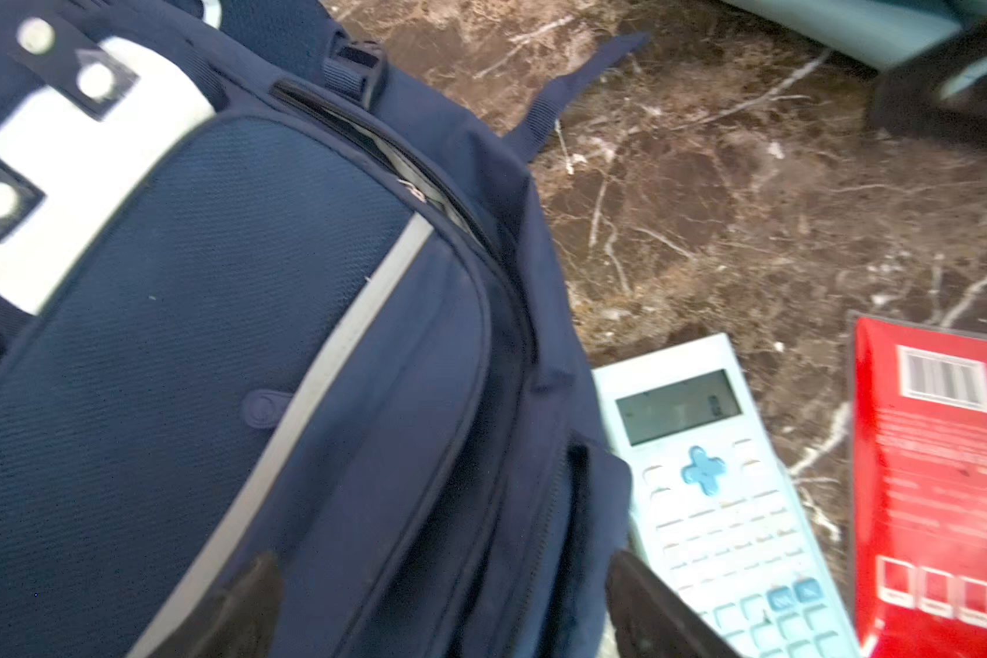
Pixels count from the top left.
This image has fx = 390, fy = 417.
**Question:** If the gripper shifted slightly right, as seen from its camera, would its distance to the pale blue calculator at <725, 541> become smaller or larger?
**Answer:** Smaller

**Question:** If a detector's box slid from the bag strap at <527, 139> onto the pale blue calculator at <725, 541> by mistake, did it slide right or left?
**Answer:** Right

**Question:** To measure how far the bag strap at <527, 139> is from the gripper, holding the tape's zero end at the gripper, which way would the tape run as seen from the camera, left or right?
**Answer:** Right

